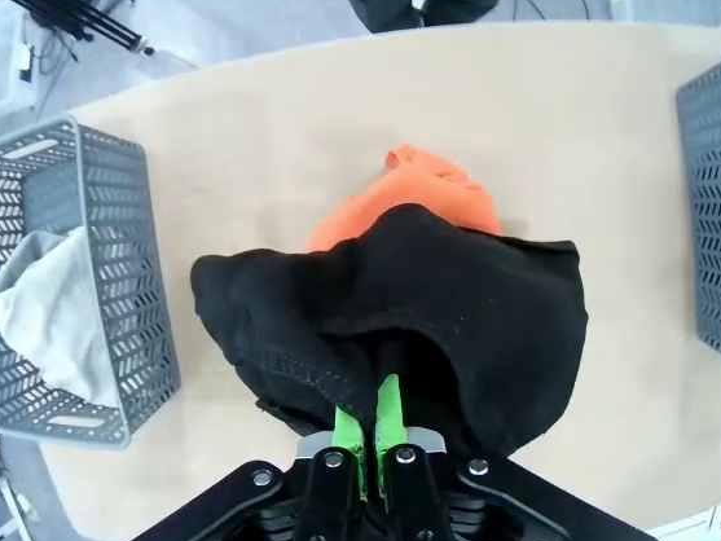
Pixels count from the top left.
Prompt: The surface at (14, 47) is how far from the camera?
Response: Somewhere near 121.7 cm.

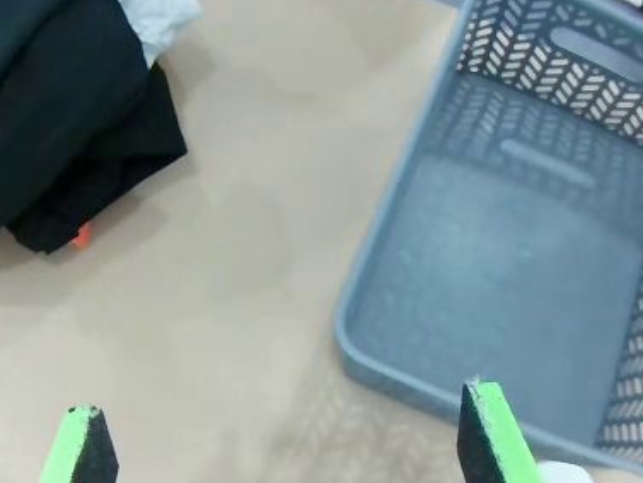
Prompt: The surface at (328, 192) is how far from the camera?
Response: Somewhere near 47.3 cm.

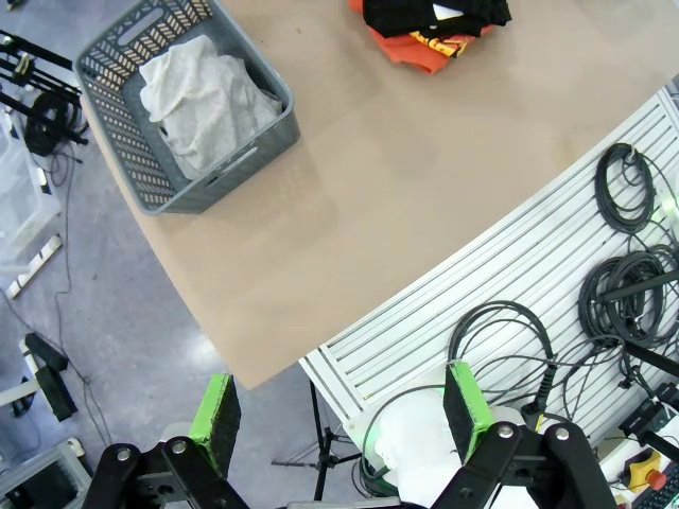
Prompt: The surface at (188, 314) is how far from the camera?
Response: Somewhere near 145.2 cm.

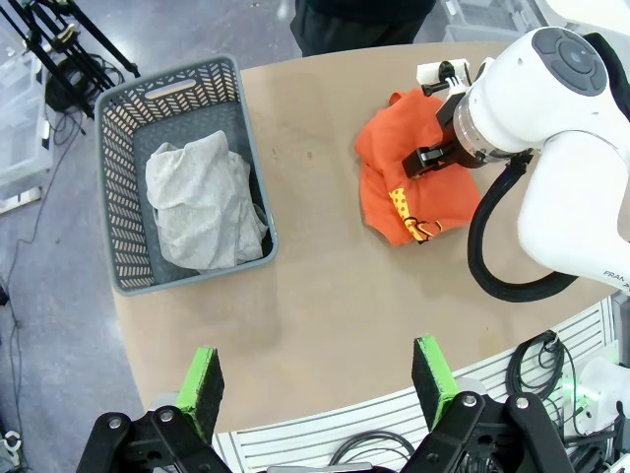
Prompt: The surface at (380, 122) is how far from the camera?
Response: Somewhere near 51.5 cm.

